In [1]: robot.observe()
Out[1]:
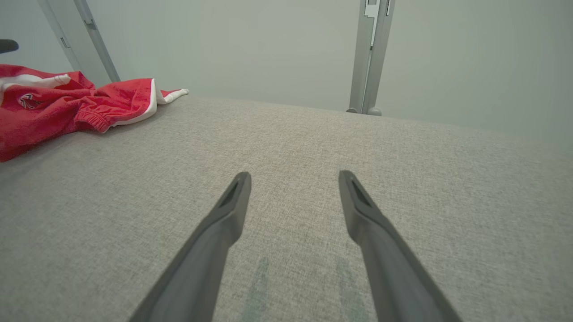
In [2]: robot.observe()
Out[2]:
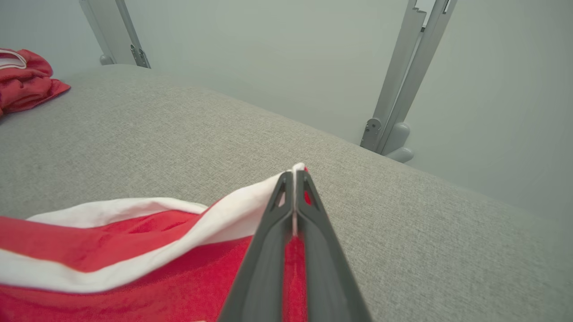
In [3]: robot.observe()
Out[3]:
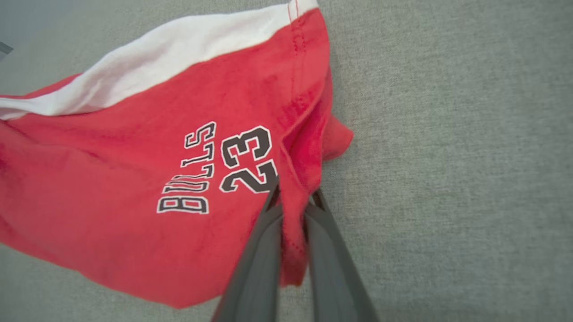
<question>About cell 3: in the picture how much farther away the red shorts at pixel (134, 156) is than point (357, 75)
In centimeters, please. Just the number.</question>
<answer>4</answer>
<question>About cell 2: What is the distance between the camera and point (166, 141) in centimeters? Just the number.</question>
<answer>25</answer>
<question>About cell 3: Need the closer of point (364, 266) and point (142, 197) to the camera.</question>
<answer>point (364, 266)</answer>
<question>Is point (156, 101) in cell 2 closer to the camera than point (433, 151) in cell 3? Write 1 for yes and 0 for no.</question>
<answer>0</answer>
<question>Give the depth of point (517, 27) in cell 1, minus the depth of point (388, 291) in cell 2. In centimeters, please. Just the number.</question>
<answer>27</answer>
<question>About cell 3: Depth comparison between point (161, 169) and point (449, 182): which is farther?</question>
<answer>point (161, 169)</answer>
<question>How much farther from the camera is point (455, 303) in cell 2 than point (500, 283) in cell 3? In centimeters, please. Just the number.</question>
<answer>5</answer>
